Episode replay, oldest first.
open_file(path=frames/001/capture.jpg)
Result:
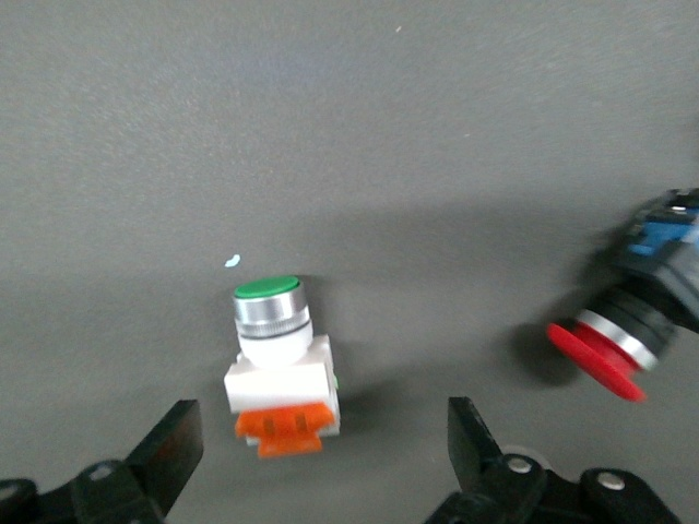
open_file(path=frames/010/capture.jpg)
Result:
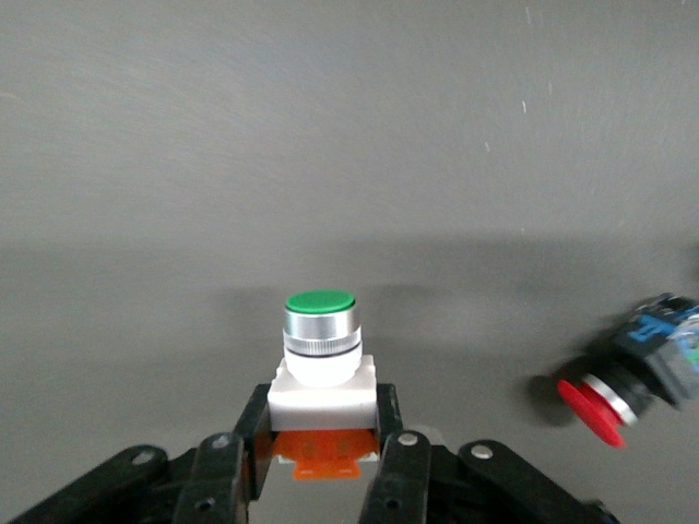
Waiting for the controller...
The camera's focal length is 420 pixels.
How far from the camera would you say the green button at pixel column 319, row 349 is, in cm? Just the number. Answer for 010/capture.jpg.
14.2
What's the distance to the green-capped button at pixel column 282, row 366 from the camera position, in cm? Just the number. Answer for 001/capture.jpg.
15.6
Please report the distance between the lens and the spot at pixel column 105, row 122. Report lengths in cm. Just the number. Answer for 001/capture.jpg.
16.0
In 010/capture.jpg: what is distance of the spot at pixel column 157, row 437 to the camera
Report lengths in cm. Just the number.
23.5
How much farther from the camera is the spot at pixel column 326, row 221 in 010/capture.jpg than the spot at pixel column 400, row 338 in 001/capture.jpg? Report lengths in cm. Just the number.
3.1
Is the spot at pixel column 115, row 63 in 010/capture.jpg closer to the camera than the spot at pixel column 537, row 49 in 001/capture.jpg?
Nope.
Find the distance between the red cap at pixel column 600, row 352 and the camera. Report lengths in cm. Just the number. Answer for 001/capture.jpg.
15.3
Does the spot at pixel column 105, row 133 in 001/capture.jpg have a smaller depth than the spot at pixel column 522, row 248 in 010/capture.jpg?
Yep.
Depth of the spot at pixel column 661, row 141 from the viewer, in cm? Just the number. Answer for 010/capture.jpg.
20.5
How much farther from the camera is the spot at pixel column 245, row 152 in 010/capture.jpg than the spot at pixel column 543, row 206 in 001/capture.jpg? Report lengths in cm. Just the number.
3.4
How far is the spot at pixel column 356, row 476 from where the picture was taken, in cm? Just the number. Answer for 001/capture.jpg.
19.5
